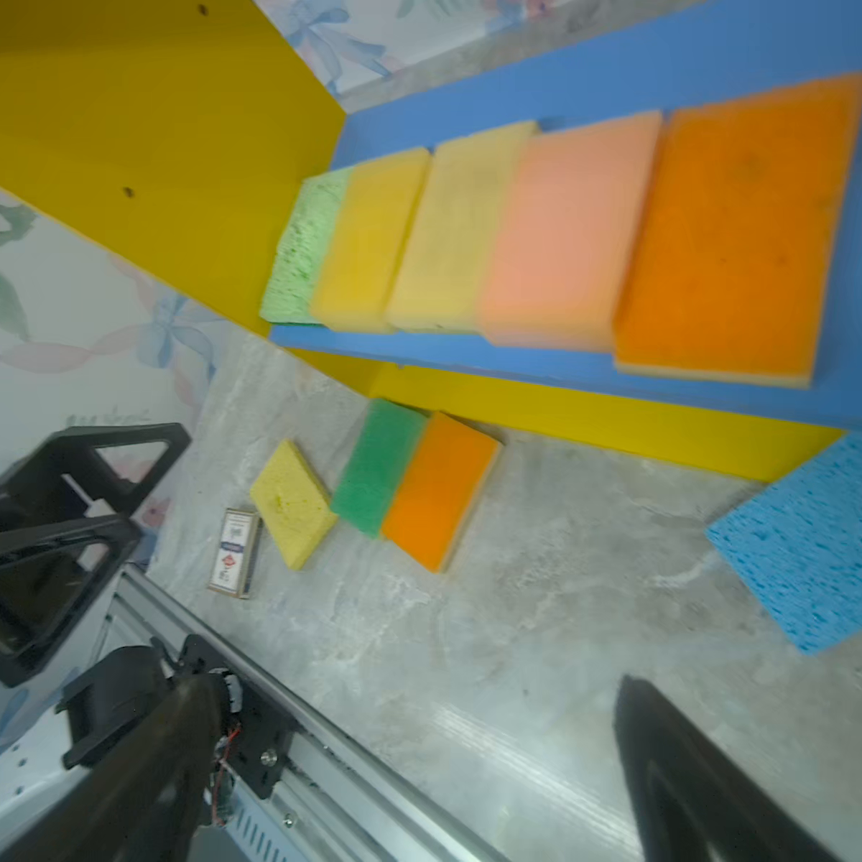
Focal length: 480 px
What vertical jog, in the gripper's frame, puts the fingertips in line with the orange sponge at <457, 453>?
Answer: The TCP, moving up or down in gripper coordinates to center on the orange sponge at <457, 453>, needs to go 11.4 cm down.
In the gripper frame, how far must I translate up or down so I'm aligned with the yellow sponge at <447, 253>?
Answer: In the tool frame, the vertical correction needed to align with the yellow sponge at <447, 253> is 4.8 cm up.
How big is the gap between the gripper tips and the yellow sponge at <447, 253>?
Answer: Straight-line range from the fingertips to the yellow sponge at <447, 253>: 23.7 cm.
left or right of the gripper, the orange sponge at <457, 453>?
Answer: To line up with the orange sponge at <457, 453>, the gripper must shift right.
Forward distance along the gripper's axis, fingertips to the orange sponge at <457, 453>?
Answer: The forward offset of the orange sponge at <457, 453> from the gripper's fingertips along the gripper's pointing direction is 29.7 cm.
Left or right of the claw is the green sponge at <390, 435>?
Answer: To center on the green sponge at <390, 435>, the arm must translate left.
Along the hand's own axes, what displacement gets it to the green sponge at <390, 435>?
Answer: In the end effector's own frame, reaching the green sponge at <390, 435> takes a move of 1.8 cm left, 12.3 cm down and 34.8 cm forward.
